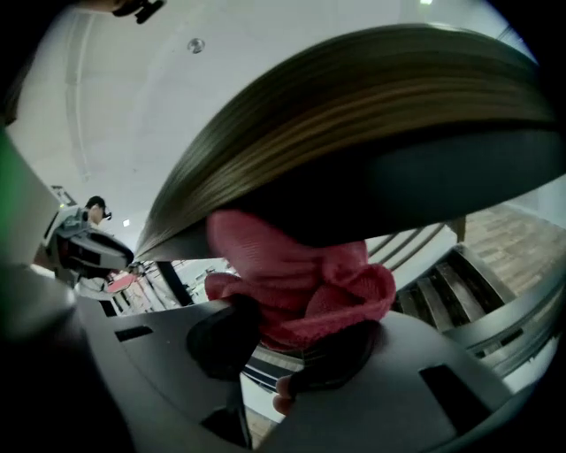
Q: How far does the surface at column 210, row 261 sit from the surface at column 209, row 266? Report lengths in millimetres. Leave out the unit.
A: 202
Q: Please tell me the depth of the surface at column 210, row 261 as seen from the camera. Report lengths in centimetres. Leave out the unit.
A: 443.1
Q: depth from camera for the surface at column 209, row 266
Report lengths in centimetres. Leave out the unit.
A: 435.5
